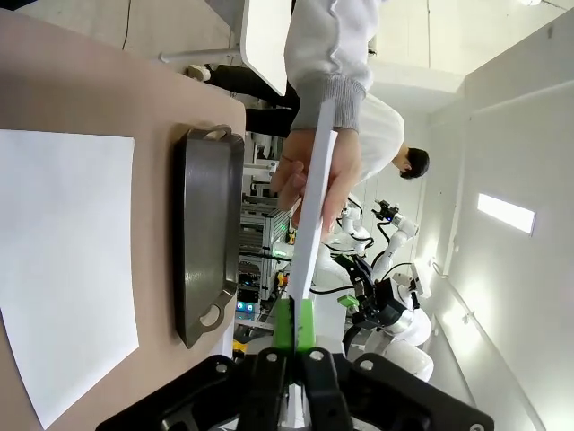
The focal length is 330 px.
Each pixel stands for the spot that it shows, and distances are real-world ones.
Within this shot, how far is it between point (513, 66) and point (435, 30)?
7.316ft

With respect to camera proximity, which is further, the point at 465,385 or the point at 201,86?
the point at 465,385

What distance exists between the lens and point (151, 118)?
40.4 centimetres

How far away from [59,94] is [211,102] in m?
0.376

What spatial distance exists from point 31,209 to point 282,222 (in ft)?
7.804

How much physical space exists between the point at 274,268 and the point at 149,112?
6.722 ft

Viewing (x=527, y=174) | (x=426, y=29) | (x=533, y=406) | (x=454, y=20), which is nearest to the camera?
(x=533, y=406)

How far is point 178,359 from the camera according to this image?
558mm

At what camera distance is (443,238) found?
3.955 metres

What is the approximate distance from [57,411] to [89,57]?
38.4cm

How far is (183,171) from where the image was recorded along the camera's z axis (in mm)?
464

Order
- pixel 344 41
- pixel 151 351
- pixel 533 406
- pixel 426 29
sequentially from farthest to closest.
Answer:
pixel 426 29 > pixel 533 406 > pixel 151 351 > pixel 344 41

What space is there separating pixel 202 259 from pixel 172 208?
6.50 inches

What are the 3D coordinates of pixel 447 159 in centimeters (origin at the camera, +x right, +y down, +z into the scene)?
(221.0, -79.3, 395.0)

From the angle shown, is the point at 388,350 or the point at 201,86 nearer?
the point at 201,86

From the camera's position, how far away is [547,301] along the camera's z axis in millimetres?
1642

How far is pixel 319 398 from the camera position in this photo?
82 millimetres

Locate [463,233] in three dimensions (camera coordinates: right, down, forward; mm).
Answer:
(2062, 183, 3345)

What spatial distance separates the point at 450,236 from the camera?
3.641m

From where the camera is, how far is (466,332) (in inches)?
110.46

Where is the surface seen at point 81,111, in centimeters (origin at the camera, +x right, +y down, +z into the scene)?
(-20.8, -10.9, 27.3)

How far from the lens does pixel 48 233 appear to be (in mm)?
252

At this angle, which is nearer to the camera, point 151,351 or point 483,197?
point 151,351
